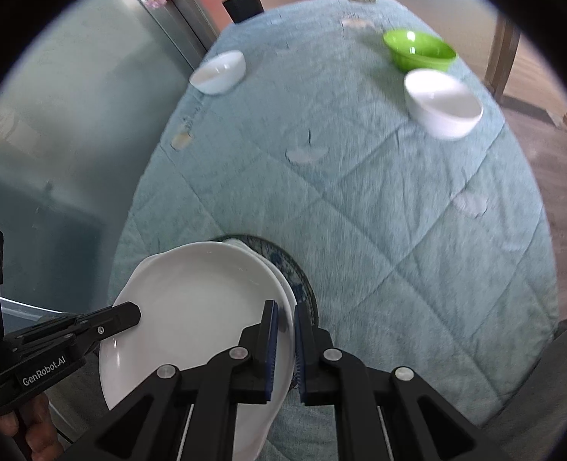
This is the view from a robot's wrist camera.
Not the pixel distance, the real one: how far is the point at [216, 219] from the point at [460, 161]? Answer: approximately 28.4 cm
Not the pixel distance, the real one: how far is the point at [150, 272] from the point at [146, 320]? Answer: approximately 3.6 cm
Not the pixel distance, the real one: how far is the point at [295, 247] from the point at [362, 326]? Answer: approximately 9.6 cm
Which lies at the greater depth: the point at [146, 320] or the point at [285, 259]? Answer: the point at [285, 259]
Give me the range from the camera to the point at [150, 272]. Answer: approximately 14.7 cm
Roughly how much farther back than the point at [295, 247] is the point at [216, 219]? Answer: approximately 3.6 cm
